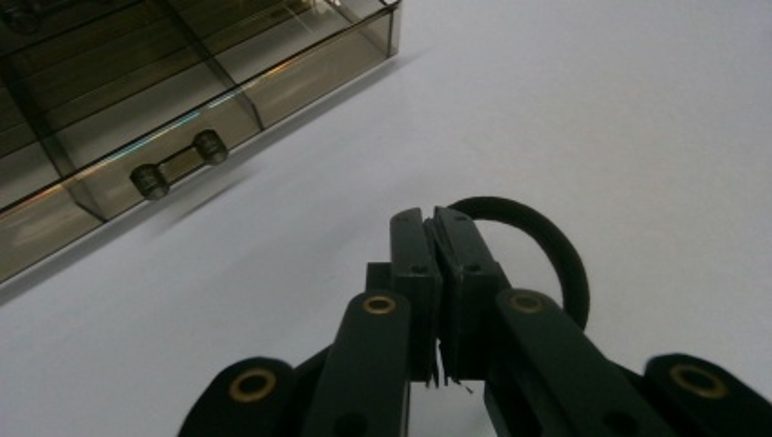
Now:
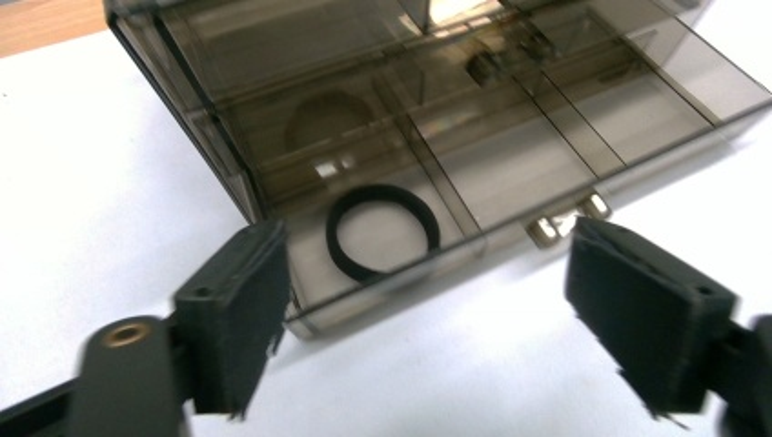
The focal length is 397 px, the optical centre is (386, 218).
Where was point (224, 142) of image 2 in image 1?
out of view
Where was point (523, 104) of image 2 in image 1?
[175, 49]
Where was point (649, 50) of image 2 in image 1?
out of view
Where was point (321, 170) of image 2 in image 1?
out of view
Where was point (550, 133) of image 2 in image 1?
[206, 76]
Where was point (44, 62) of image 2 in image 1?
out of view
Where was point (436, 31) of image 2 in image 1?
out of view
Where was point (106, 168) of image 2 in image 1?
out of view
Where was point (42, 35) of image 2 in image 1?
out of view
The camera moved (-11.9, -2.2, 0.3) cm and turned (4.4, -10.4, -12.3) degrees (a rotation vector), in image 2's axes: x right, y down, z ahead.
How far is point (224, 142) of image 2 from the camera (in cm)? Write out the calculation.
Match in image 1: out of view, so can't triangulate
Estimated depth: about 13.1 cm
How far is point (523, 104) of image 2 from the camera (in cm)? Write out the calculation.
Match in image 1: (175, 49)
Lens distortion: small
Without the rotation = (175, 49) rotated by (-4.4, 10.4, 12.3) degrees = (297, 64)
Shift in x = 297 - 523 = -226 px
Pixels from centre = 297 - 386 = -89 px
Depth = (focal length * move right - pixels from centre * move ahead) / shift = (397 * (-11.9) - (-89) * 0.3) / (-226) = (-4724.3 - (-26.7)) / (-226) = -4697.6 / (-226) = 20.8 cm
